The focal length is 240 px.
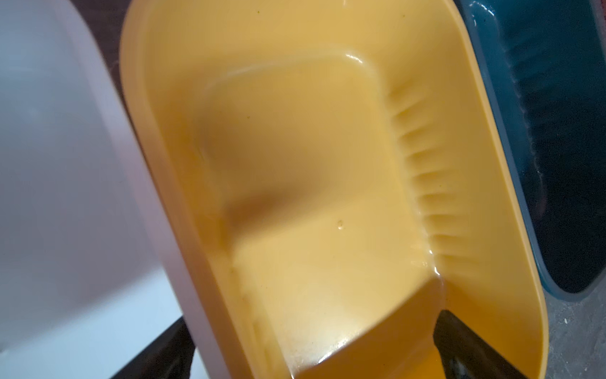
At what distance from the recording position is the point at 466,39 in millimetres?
129

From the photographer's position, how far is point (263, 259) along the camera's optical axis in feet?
0.47

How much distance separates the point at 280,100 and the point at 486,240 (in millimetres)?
158

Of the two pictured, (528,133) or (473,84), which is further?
(528,133)

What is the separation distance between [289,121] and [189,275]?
108mm

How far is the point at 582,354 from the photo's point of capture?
261 millimetres

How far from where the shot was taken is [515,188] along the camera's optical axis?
0.13 m

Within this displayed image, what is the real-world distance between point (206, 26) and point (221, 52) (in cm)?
1.9

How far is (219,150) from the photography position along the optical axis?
13.9cm

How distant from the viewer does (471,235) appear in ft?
0.52

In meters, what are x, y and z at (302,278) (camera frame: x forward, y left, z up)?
(0.154, 0.000, -0.053)

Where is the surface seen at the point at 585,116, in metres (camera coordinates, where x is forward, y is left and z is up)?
(0.202, -0.254, 0.061)

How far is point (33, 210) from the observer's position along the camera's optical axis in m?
0.12

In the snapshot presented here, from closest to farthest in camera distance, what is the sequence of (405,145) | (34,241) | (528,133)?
(34,241) → (405,145) → (528,133)

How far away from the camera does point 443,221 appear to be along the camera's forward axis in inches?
6.85

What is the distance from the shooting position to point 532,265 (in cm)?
13.4

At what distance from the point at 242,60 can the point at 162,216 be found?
99 mm

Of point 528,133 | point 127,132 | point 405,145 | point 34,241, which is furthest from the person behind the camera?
point 528,133

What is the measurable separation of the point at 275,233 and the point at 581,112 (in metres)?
0.29

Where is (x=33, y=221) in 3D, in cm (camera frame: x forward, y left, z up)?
(11.5, 12.0, -1.3)

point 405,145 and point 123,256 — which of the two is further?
point 405,145

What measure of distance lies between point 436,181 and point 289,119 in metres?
0.11
